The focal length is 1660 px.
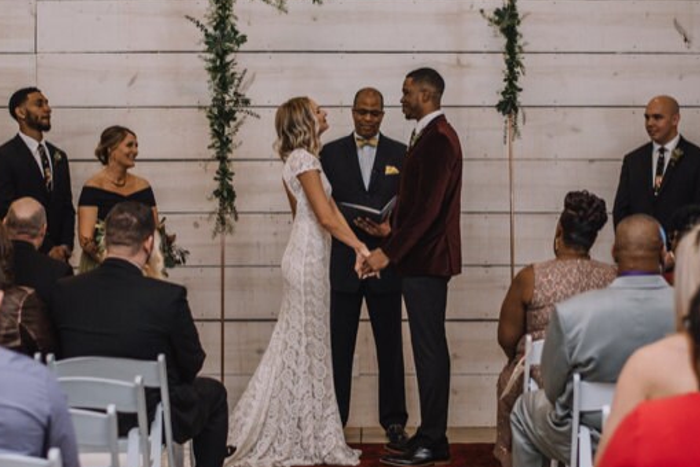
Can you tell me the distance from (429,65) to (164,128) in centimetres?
144

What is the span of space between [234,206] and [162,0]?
3.76 ft

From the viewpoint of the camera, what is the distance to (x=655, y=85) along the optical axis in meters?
8.75

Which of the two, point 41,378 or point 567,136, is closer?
point 41,378

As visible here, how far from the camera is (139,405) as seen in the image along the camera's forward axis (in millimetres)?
5106

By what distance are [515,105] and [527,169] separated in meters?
0.35

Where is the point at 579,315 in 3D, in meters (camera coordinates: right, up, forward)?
(0.71, -0.25, 5.14)

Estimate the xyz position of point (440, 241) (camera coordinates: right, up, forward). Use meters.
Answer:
(0.41, -0.03, 7.48)

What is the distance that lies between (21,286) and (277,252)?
288cm

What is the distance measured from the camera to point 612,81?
876cm

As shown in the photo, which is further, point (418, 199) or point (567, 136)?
point (567, 136)

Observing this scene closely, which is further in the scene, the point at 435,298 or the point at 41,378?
the point at 435,298

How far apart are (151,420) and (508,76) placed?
3530 mm

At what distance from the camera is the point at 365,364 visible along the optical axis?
8785mm

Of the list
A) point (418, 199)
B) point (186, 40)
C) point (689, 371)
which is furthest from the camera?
point (186, 40)

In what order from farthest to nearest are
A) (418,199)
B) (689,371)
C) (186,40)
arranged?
(186,40) → (418,199) → (689,371)

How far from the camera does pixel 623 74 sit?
8.76 m

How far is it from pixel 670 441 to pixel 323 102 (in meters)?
5.78

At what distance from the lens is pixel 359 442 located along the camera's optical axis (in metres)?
8.16

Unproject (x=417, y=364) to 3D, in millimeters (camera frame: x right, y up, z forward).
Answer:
(307, -597, 7543)

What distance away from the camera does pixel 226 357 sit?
8.86 metres

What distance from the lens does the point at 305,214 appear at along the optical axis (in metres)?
7.56

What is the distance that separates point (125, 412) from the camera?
5535mm
